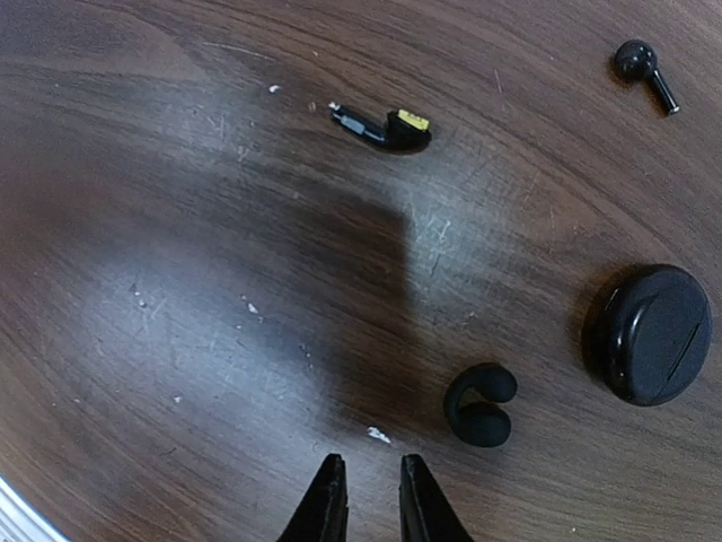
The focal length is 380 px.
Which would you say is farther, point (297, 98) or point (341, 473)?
point (297, 98)

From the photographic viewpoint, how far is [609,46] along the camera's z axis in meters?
0.109

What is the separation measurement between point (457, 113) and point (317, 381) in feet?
0.328

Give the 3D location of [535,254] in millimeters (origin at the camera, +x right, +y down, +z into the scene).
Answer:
(55, -5, 117)

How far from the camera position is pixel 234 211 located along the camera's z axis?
123 millimetres

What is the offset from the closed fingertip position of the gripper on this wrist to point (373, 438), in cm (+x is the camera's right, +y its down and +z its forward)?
(0.1, 0.5, 3.2)

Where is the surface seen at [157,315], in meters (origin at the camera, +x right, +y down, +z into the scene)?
(-0.078, 0.017, 0.127)

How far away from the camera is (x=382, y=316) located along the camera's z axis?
121 millimetres

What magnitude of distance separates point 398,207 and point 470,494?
0.356 ft

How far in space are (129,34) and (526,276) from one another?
186 millimetres

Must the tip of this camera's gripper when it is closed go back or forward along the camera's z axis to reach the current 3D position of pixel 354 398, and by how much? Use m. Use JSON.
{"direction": "forward", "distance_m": 0.032}

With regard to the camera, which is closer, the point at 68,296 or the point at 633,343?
the point at 633,343

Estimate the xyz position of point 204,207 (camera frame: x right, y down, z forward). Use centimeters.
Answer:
(-5.6, -2.1, 12.3)

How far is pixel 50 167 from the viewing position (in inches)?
5.02

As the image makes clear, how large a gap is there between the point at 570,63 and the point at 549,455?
0.474 ft

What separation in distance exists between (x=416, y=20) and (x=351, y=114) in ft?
0.145

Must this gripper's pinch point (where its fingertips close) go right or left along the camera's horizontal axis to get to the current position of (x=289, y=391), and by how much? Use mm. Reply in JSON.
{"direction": "left", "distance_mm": 28}

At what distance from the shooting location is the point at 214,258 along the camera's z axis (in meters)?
0.124

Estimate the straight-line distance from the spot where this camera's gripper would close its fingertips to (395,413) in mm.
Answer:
33

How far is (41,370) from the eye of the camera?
0.442 feet

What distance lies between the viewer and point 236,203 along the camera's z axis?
12.2 centimetres

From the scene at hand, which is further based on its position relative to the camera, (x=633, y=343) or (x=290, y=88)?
(x=290, y=88)

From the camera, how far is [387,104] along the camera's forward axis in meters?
0.117

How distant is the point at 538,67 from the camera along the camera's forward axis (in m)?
0.112

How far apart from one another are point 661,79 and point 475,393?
0.452 ft
